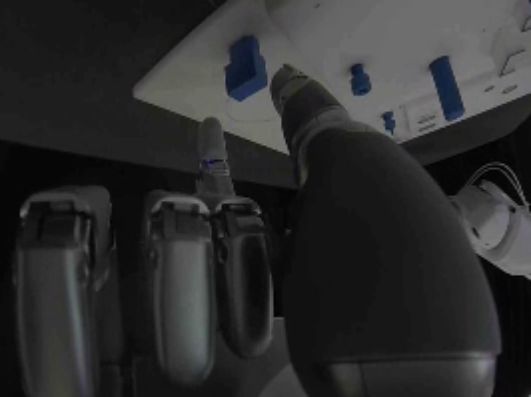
**How far away from the viewer does the blue block sit? Give it in centimeters.**
14.0 cm

**How wide does the blue block measure? Give it in centimeters.**
2.4 cm

